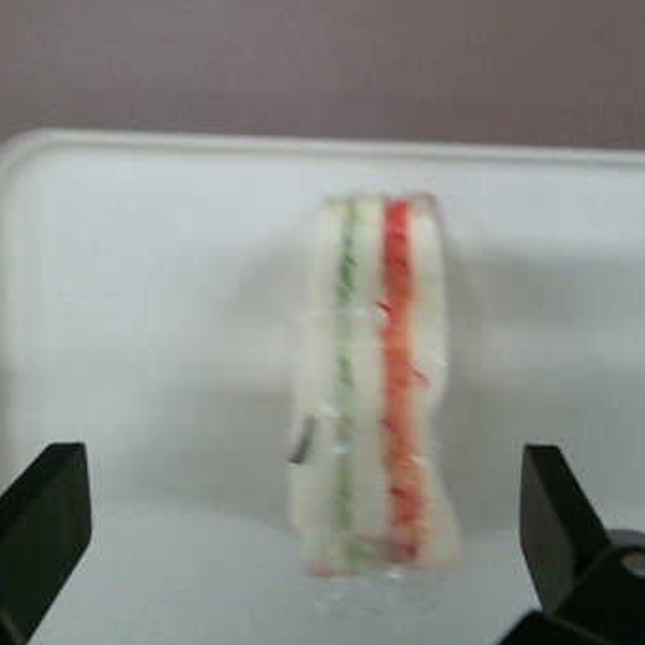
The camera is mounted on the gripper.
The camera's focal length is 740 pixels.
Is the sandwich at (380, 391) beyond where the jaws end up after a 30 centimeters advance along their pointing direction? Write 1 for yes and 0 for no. 0
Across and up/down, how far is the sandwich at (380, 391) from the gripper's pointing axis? It's 1.9 centimeters to the right and 3.9 centimeters down.
